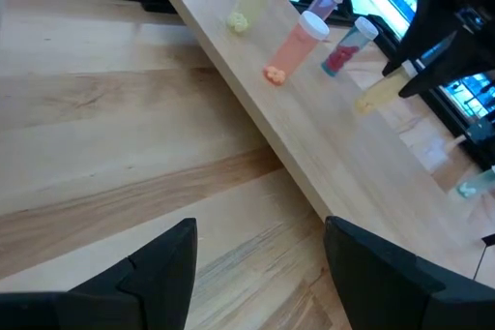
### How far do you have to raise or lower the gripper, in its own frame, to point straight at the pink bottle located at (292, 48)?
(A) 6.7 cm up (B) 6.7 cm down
A

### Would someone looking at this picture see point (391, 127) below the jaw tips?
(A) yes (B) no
B

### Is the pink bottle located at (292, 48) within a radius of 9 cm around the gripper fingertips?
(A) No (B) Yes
A

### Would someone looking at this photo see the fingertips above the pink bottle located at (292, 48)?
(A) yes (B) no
B

